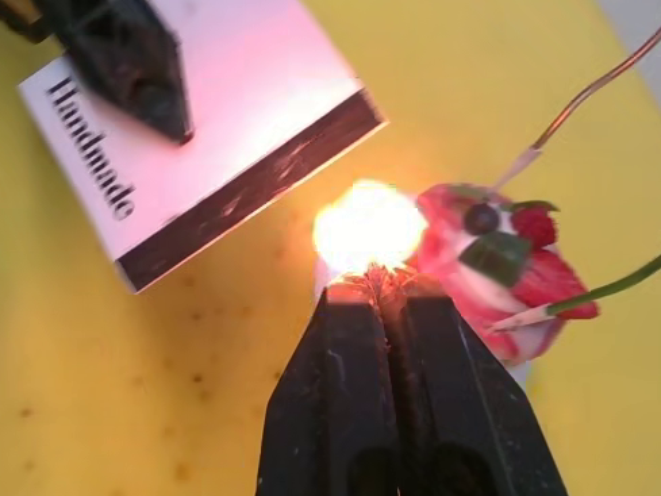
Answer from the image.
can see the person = No.
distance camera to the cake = 17.1 cm.
